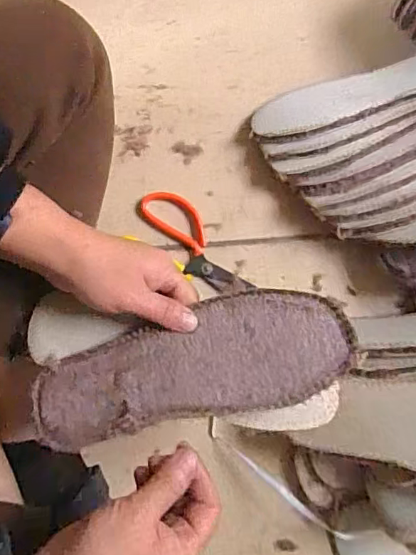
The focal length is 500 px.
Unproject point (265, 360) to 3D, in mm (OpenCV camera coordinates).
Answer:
(38, 53, 400)

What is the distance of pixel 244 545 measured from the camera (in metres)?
0.56

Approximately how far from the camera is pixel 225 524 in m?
0.56

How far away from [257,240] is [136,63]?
27.3 centimetres

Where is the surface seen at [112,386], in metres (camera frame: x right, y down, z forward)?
(-0.075, 0.075, 0.393)

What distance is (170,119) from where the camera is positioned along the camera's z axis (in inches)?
23.74

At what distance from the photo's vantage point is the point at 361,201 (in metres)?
0.56

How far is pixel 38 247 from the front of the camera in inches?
13.72

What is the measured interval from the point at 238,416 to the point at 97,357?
114mm

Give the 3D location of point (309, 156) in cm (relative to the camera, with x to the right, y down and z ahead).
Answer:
(11.1, -14.1, 56.5)

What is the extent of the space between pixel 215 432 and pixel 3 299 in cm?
26.4

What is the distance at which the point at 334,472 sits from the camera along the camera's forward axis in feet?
1.81

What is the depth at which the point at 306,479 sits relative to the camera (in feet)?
1.83

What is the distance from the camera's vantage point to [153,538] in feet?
1.16

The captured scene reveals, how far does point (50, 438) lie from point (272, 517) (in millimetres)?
277

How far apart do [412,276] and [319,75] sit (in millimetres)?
269

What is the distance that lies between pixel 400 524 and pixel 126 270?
12.97 inches

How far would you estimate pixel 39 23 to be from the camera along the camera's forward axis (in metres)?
0.38
